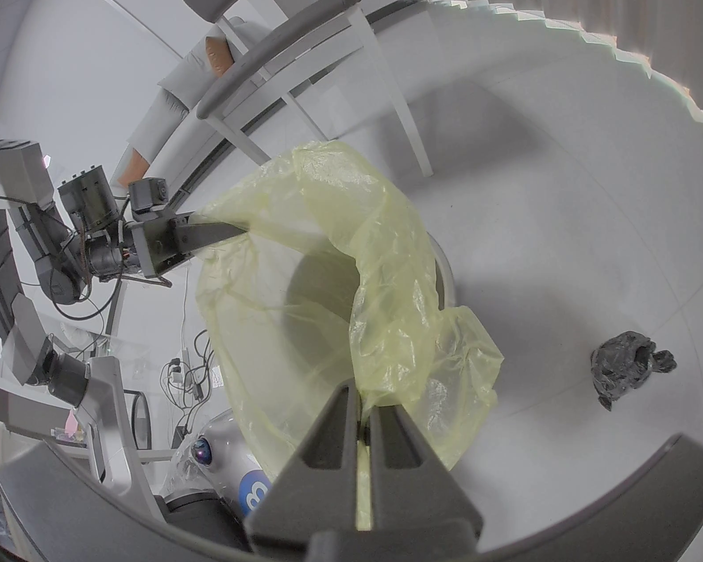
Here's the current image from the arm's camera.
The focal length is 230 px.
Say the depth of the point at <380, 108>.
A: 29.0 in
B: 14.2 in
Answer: A
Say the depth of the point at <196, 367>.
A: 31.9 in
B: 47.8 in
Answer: A
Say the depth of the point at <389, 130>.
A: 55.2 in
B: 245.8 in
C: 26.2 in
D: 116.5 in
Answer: C
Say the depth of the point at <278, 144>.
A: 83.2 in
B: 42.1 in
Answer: B
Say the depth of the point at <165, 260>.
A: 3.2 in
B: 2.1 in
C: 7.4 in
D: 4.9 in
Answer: C
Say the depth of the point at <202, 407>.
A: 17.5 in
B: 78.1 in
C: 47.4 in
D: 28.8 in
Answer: D
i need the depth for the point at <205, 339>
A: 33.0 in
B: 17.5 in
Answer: A
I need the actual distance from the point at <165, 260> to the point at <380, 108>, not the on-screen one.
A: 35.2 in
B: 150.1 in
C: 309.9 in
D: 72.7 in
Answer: A
